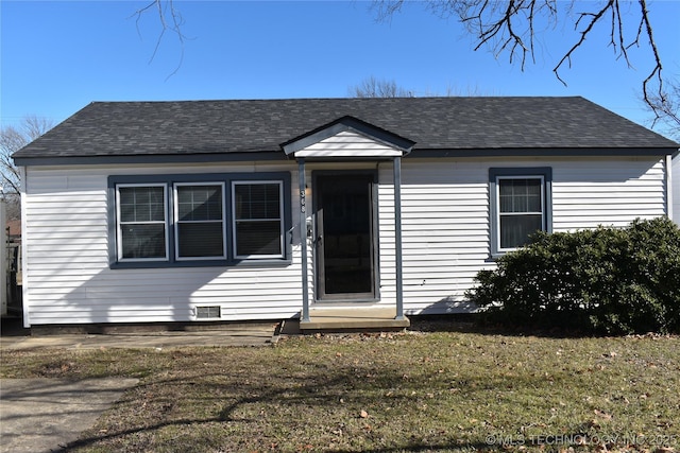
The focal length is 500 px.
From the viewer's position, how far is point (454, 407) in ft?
14.8

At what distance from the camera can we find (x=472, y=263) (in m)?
9.11

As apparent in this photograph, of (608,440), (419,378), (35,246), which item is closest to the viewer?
(608,440)

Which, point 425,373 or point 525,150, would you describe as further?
point 525,150

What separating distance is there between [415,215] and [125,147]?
523 cm

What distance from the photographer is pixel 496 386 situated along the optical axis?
201 inches

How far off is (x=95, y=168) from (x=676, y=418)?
28.5 feet

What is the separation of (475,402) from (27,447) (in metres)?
3.79

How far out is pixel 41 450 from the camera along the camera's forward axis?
3947 mm

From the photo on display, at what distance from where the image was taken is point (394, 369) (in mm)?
5816

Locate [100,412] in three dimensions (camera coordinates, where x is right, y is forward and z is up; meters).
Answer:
(-2.25, 4.74, -1.75)

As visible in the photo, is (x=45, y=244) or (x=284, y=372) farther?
(x=45, y=244)

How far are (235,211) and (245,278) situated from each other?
46.9 inches

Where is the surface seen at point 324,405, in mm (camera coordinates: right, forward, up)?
(-142, 4660, -1658)

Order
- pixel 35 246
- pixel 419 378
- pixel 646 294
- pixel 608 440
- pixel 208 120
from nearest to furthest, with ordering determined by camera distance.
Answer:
pixel 608 440 < pixel 419 378 < pixel 646 294 < pixel 35 246 < pixel 208 120

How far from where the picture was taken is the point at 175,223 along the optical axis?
880 cm

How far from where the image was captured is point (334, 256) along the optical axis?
359 inches

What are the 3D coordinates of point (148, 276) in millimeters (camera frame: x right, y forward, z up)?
(-3328, 8758, -867)

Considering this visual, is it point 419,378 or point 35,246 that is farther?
point 35,246

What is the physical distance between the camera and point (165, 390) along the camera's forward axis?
17.2 ft

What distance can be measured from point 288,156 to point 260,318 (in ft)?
9.47

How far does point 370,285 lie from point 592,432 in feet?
17.8

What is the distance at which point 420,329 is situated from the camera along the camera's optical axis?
834 centimetres
